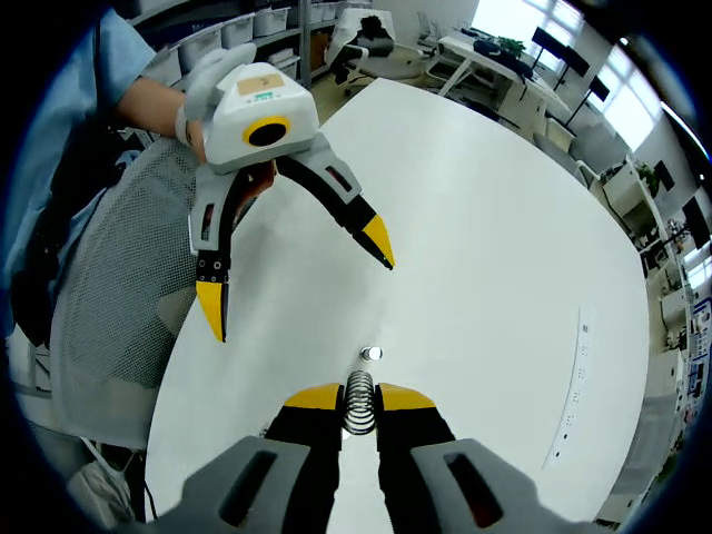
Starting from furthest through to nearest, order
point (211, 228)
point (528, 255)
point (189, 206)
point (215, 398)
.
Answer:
point (528, 255) → point (189, 206) → point (215, 398) → point (211, 228)

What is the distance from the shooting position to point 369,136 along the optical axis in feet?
1.200

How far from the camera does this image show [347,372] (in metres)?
0.235

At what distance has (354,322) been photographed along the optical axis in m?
0.255

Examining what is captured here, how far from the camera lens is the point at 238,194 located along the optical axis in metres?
0.163

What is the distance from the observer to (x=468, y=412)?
22.6 cm

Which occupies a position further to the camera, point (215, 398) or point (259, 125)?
point (215, 398)

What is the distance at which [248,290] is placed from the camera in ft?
0.835

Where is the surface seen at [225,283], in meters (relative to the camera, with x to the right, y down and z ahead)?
(-0.099, 0.006, 0.151)

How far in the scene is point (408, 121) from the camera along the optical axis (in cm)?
39.8

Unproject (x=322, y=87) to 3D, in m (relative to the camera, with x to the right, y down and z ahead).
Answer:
(-0.377, -1.838, 1.734)

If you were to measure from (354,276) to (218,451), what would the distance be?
28.0 cm

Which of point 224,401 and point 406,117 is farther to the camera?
point 406,117

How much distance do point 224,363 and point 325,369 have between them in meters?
0.119

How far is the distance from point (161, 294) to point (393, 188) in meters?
0.374

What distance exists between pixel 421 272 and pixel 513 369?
188 millimetres

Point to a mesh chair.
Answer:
(122, 322)

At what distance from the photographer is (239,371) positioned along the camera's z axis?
0.728ft
